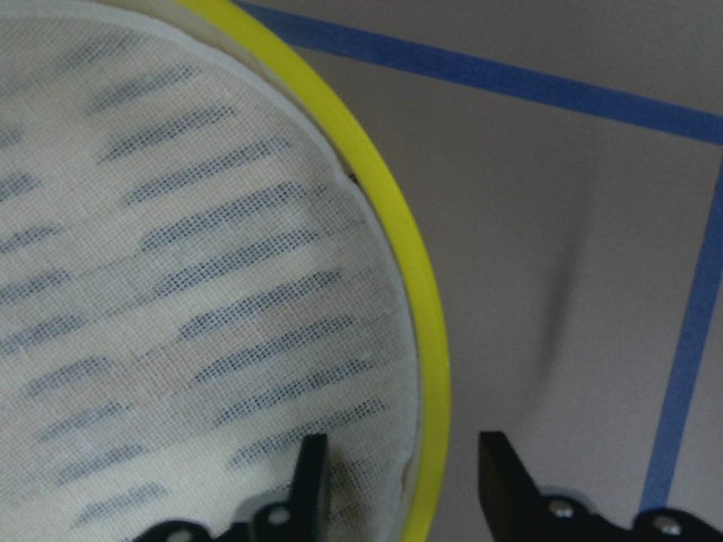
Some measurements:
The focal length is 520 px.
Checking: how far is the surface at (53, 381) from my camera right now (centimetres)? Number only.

15.5

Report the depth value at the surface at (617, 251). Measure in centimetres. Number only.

18.0

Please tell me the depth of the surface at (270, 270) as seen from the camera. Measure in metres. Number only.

0.157

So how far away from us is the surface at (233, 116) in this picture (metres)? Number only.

0.151

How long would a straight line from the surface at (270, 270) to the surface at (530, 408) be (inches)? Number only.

4.0

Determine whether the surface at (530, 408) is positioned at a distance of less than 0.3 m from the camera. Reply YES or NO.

YES

